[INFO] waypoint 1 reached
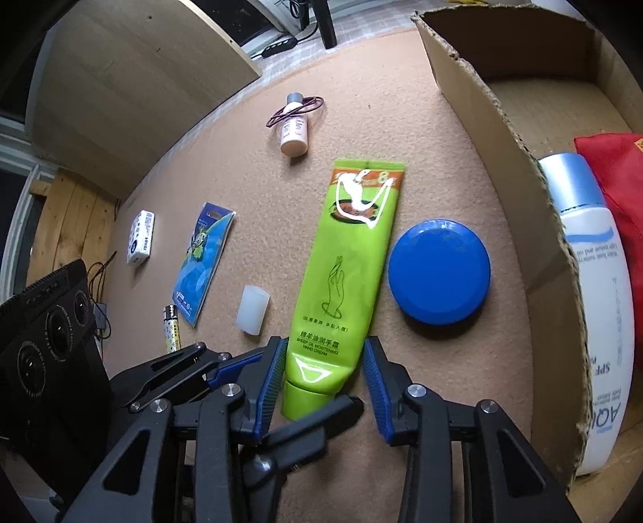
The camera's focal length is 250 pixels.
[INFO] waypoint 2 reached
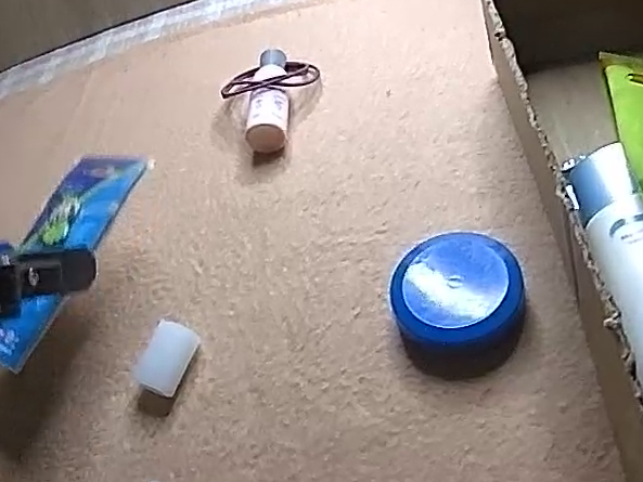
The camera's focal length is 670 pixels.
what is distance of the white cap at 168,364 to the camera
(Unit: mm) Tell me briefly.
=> Approximately 262 millimeters.
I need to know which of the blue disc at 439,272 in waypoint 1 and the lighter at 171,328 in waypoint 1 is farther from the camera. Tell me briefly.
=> The farther one is the lighter.
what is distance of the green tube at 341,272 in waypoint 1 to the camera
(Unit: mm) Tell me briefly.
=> 127 millimeters from the camera.
